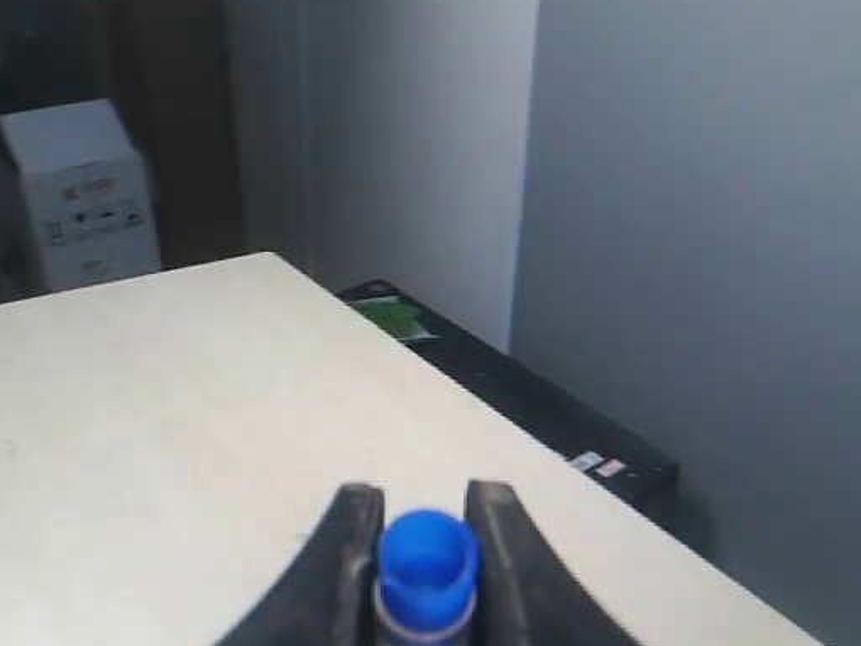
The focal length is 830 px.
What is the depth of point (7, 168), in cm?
147.1
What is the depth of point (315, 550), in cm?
9.4
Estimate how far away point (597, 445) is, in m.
0.950
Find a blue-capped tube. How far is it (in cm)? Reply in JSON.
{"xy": [428, 550], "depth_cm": 10.1}
